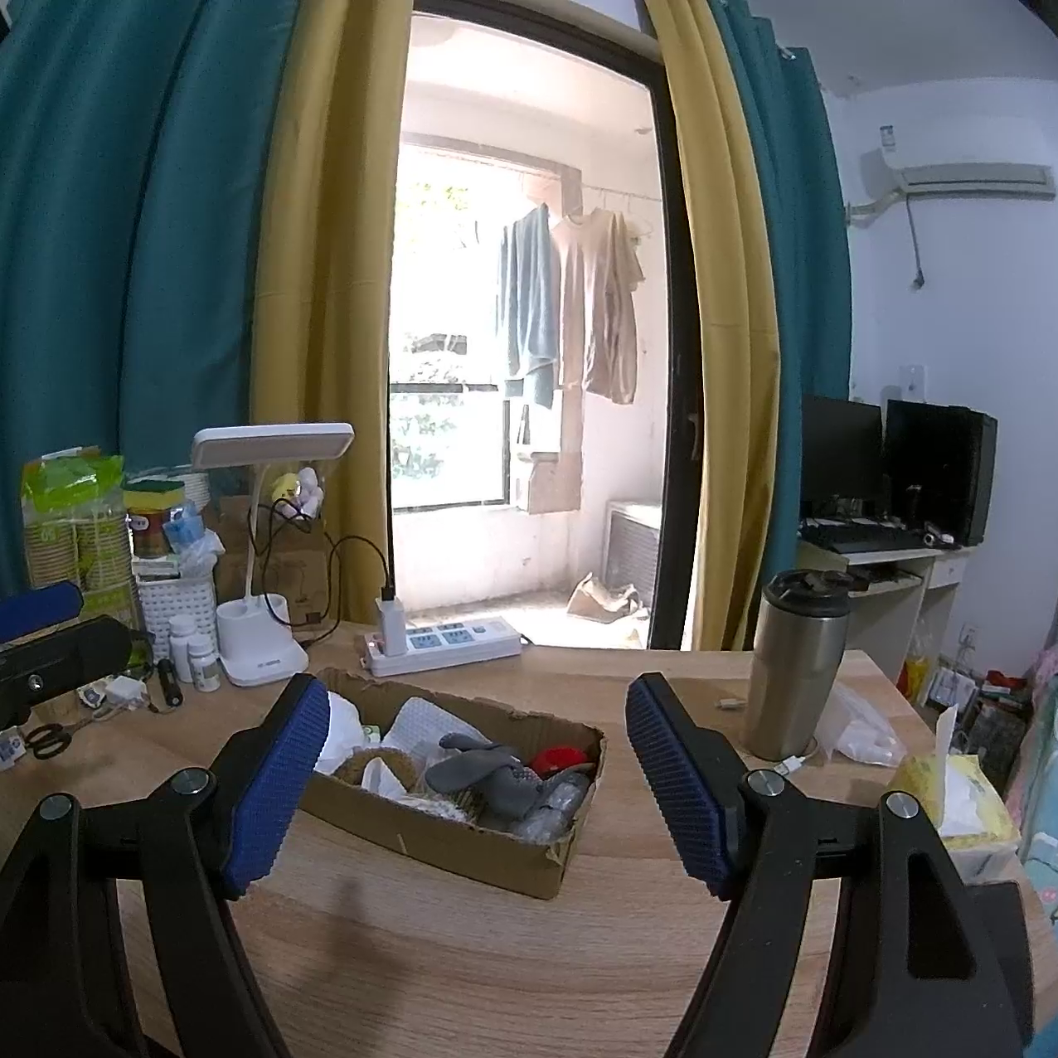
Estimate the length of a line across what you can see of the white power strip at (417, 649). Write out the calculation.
True size ≈ 19.5 cm
Endpoints: (362, 658), (518, 634)
Size in the image = √((518 − 362)² + (658 − 634)²) = 158 px
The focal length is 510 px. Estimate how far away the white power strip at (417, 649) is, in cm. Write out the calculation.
Distance from the camera = focal length × true size / size in the image = 510 × 19.5 / 158 = 62.9 cm
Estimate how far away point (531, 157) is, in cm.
165.6
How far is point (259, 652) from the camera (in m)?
0.575
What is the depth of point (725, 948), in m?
0.046
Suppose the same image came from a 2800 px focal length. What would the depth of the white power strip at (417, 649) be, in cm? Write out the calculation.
Distance from the camera = focal length × true size / size in the image = 2800 × 19.5 / 158 = 345.6 cm
